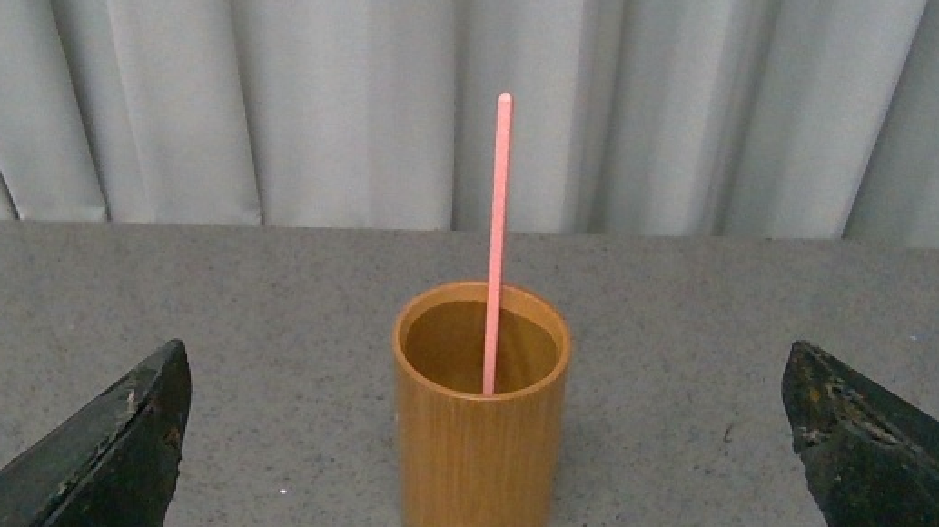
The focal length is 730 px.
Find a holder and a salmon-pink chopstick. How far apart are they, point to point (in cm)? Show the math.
Holder: at (482, 433), depth ≈ 31.3 cm
Salmon-pink chopstick: at (496, 229), depth ≈ 36.1 cm
Offset across the image ≈ 8.7 cm
Depth offset = 36.1 - 31.3 = 4.8 cm
Total distance = √(offset across the image² + depth offset²) = √(8.7² + 4.8²) = 9.9 cm
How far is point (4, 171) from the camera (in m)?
0.622
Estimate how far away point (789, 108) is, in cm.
62.9
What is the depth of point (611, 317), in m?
0.543
